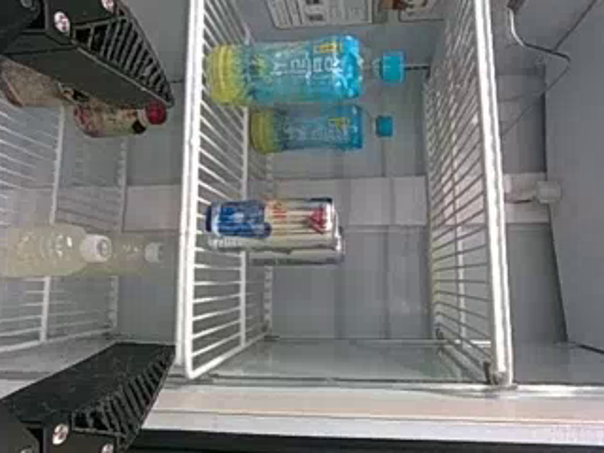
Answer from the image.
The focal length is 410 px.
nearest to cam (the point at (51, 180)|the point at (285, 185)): point at (51, 180)
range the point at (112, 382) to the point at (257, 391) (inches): 9.7
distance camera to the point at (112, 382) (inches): 5.5
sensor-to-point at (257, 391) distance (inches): 14.4
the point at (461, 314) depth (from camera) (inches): 19.3
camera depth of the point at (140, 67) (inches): 6.1
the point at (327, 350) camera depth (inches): 22.8
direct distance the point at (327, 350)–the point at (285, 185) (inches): 11.7
